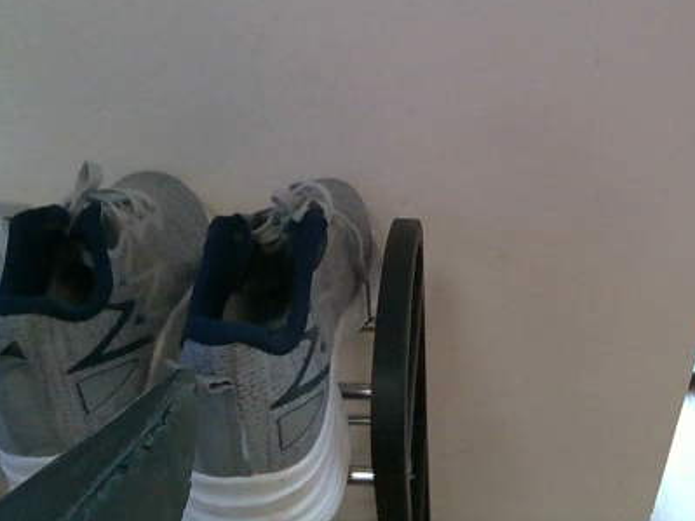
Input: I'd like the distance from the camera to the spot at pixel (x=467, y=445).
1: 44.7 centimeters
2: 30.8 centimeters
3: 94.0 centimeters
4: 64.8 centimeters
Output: 4
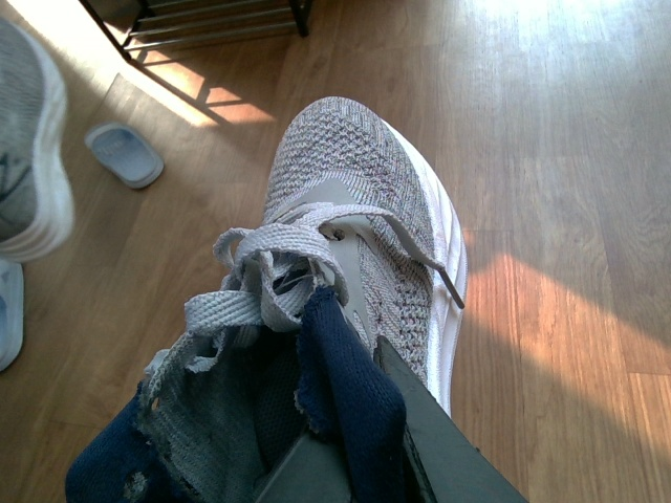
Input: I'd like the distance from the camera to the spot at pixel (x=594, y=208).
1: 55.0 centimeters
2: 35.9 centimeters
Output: 1
